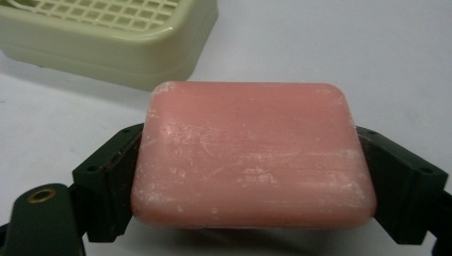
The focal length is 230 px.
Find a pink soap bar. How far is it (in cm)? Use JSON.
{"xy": [252, 162], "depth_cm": 6.7}
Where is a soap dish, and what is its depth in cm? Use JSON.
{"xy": [127, 43], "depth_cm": 10.1}
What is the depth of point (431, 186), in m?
0.060
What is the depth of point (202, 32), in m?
0.132
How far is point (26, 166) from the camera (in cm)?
10.7
